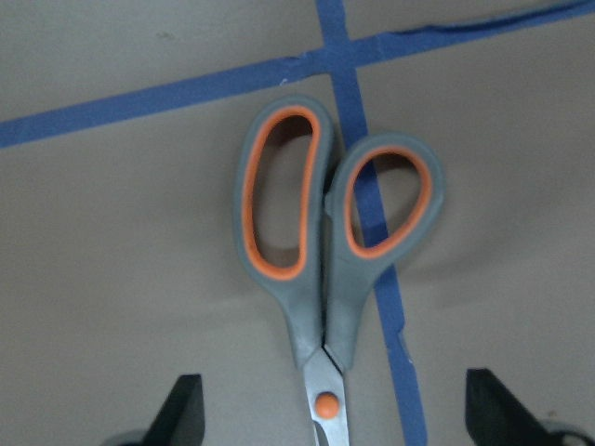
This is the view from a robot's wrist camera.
### Depth to the spot at pixel x=458, y=237, please. I need it in m. Reply in plain English.
That's 0.172 m.

### Depth to the spot at pixel x=13, y=428, please. I need it in m. Reply in plain English.
That's 0.188 m.

### Depth to the spot at pixel x=568, y=379, please. I need it in m. Reply in plain English.
That's 0.177 m.

### Depth to the spot at pixel x=7, y=350, please. I need it in m. Reply in plain English.
That's 0.184 m.

### Depth to the spot at pixel x=515, y=137, please. I need it in m. Reply in plain English.
That's 0.166 m.

### Depth to the spot at pixel x=571, y=417, please. I need it in m. Reply in plain English.
That's 0.179 m.

### How far apart are the spot at pixel x=7, y=350 and the spot at pixel x=571, y=417 in real space, point to point, in m? Reply in plain English.
It comes to 0.240 m.

### distance from the spot at pixel x=458, y=237 to the spot at pixel x=224, y=287, in m? Reply in plain English.
It comes to 0.097 m.

